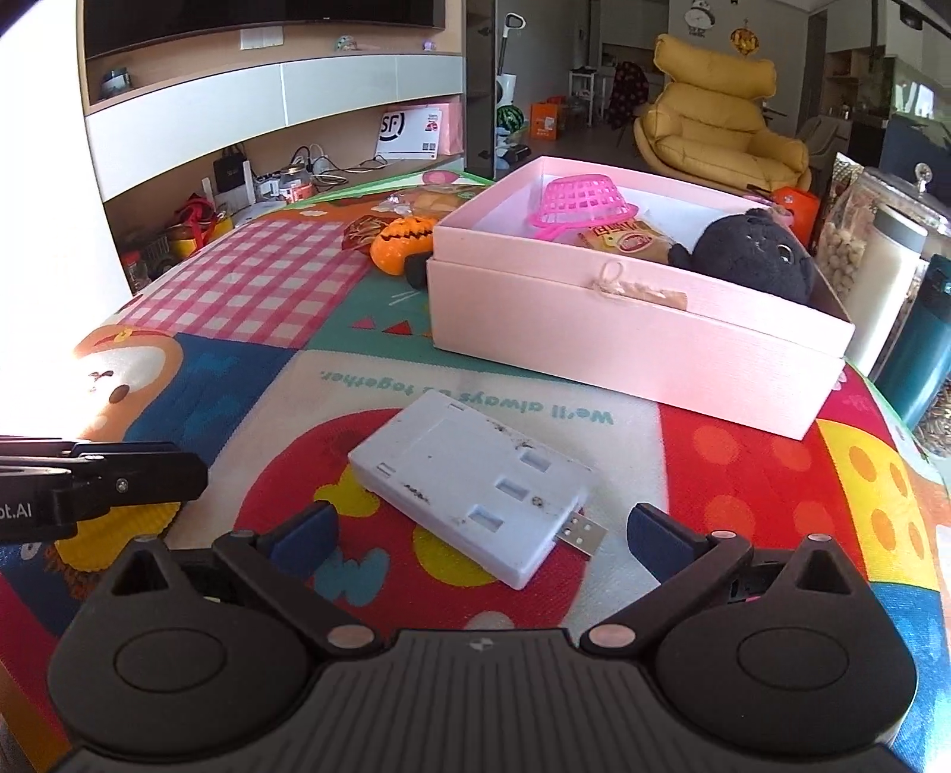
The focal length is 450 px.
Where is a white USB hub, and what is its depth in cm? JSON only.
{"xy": [469, 485], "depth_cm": 13.0}
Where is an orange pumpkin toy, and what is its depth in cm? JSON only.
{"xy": [401, 240], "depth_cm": 27.3}
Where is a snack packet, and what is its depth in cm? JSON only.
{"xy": [624, 238], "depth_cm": 26.4}
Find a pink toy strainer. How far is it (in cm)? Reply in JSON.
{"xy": [578, 206], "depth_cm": 27.2}
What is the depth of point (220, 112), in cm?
74.3
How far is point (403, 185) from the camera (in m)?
0.463
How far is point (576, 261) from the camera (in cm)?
17.2
